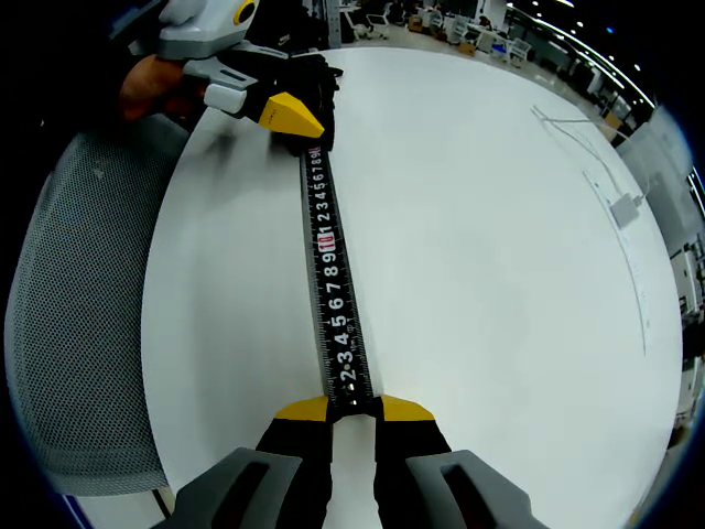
Prompt: Tell me: the surface at (292,123) or the surface at (491,139), which is nearer the camera? Reply in plain English.
Response: Between the surface at (292,123) and the surface at (491,139), the one that comes first in depth is the surface at (292,123).

Prompt: Tell me: the surface at (441,200) or the blade near (329,293), which is nearer the camera? Reply in plain English.
Response: Between the surface at (441,200) and the blade near (329,293), the one that comes first in depth is the blade near (329,293).

Prompt: Tell me: the case near (311,88) or the surface at (238,171), which is nearer the camera? Reply in plain English.
Response: Between the case near (311,88) and the surface at (238,171), the one that comes first in depth is the case near (311,88).

Prompt: Tell me: the surface at (516,283) or the surface at (465,174), which is nearer the camera? Reply in plain English.
Response: Between the surface at (516,283) and the surface at (465,174), the one that comes first in depth is the surface at (516,283).

Prompt: Need depth of the surface at (295,274) from the camera. Reply in plain English.
Response: From where the picture was taken, the surface at (295,274) is about 5.8 inches away.

